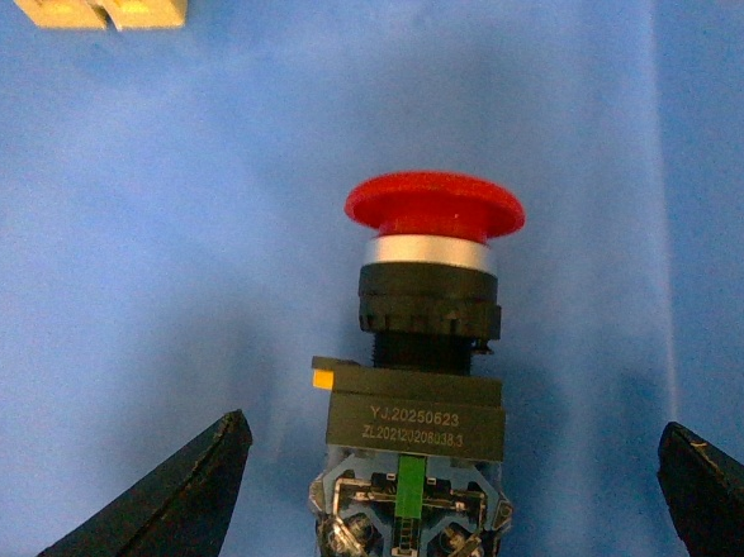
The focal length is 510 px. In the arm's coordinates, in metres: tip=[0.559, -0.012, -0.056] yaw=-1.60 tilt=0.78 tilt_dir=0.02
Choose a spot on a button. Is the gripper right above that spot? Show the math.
Button: at (415, 381)
Where the gripper would land: (443, 417)
Error right in the picture ≈ -0.006 m
Error up in the picture ≈ 0.006 m
Picture right, in the arm's axes = (cos(yaw), sin(yaw)) = (cos(-1.60), sin(-1.60)) = (-0.029, -1.000)
Picture up, in the arm's axes = (-sin(yaw), cos(yaw)) = (1.000, -0.029)
Move = error right × picture right + error up × picture up = -0.006 × (-0.029, -1.000) + 0.006 × (1.000, -0.029) = (0.006, 0.006) m
Goal = tip + move = (0.559, -0.012) + (0.006, 0.006) = (0.565, -0.006) m
Length of the move = √(0.006² + 0.006²) = 0.008 m
Lined up (within 0.02 m)? 0.008 < 0.02, so yes
